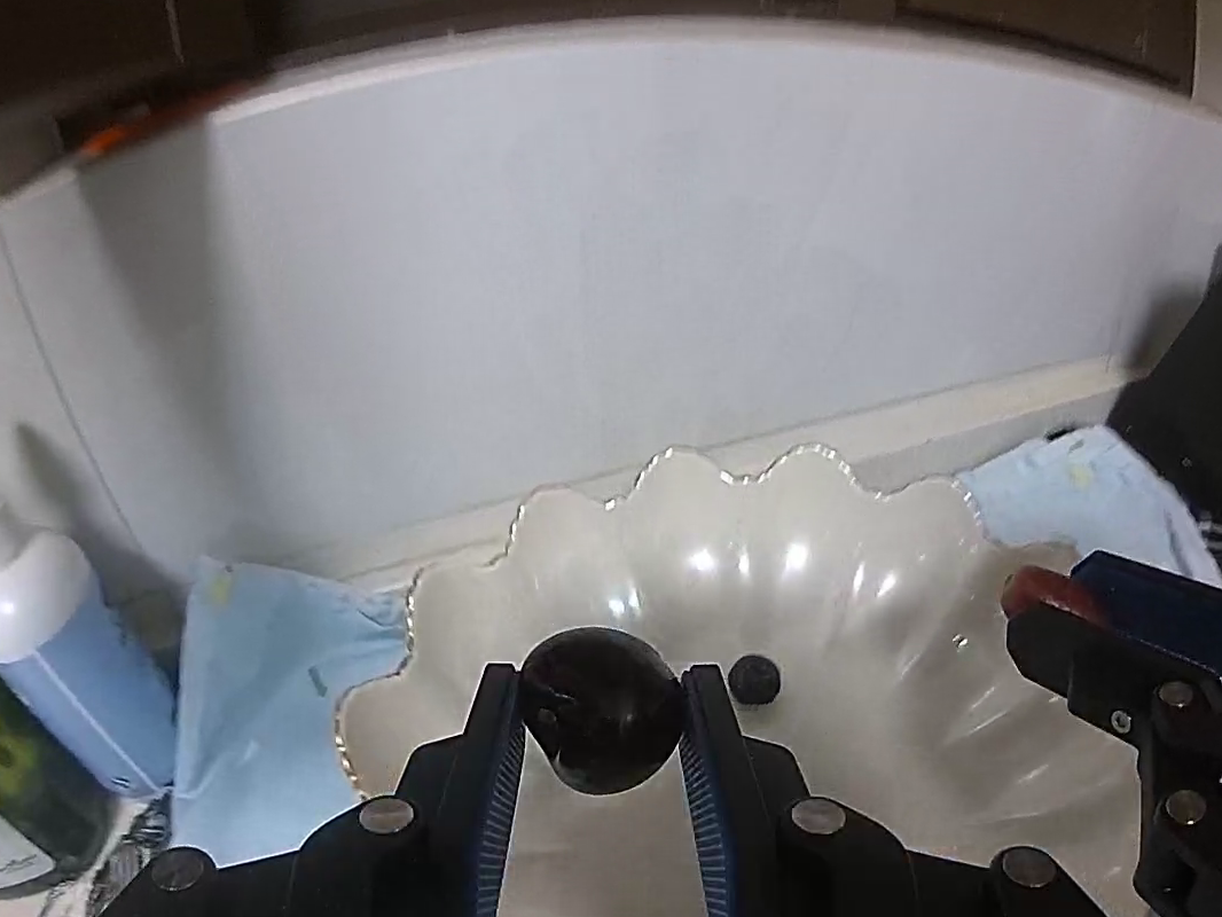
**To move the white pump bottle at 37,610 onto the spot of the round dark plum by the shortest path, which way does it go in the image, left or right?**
right

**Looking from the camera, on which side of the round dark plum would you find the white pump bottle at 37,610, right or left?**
left

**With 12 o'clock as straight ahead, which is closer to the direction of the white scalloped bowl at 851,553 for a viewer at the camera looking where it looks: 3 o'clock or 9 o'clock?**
3 o'clock

